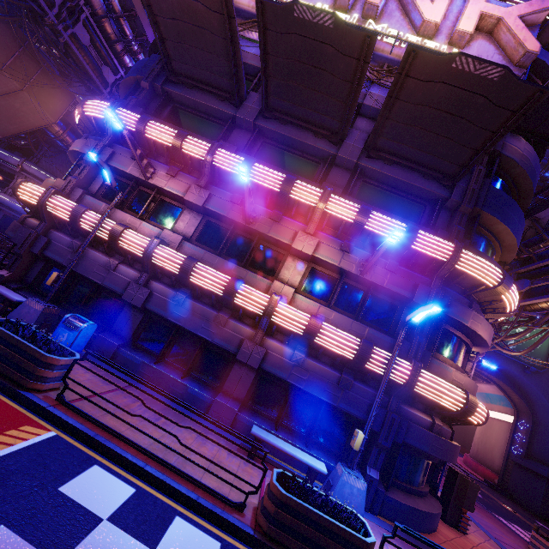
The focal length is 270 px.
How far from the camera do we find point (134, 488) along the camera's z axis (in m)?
5.15

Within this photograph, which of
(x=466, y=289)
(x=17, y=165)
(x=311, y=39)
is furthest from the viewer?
(x=17, y=165)

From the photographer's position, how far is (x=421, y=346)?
379 inches

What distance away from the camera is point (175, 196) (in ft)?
39.1

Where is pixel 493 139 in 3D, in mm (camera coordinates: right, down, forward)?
(7273, -4484, 9109)

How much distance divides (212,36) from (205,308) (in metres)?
10.6

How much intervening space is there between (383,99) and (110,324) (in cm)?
1545

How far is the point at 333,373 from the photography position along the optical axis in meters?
9.76

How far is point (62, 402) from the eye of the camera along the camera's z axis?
245 inches

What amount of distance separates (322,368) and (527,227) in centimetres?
1492

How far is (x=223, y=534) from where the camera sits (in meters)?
5.11

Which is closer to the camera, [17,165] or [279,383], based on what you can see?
[279,383]

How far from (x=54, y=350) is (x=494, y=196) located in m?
16.1

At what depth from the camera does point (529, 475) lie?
93.1ft

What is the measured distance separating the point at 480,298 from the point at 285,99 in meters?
11.5

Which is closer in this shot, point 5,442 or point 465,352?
point 5,442

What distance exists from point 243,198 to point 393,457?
11.2 m

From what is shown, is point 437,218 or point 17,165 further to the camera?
point 17,165

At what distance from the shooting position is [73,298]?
11.5m

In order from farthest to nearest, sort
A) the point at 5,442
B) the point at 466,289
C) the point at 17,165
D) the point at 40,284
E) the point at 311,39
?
the point at 17,165 > the point at 40,284 > the point at 466,289 > the point at 311,39 > the point at 5,442

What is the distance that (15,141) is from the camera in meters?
30.3

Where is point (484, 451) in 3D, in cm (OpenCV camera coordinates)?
(2829, 2390, 3703)

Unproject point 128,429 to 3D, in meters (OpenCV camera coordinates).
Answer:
(-3.50, 3.71, 6.57)
